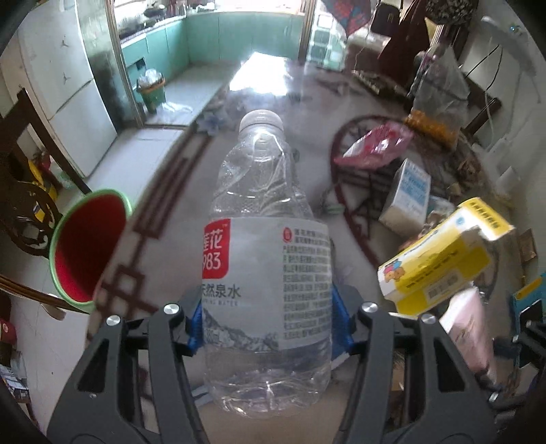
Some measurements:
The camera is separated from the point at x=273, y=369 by 6.3 centimetres.
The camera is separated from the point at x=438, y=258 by 14.6 centimetres.
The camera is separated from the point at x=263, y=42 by 181.0 centimetres.
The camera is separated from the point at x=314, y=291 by 8.1 centimetres.
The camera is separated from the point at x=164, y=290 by 18.5 centimetres.
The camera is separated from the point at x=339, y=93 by 41.3 centimetres.
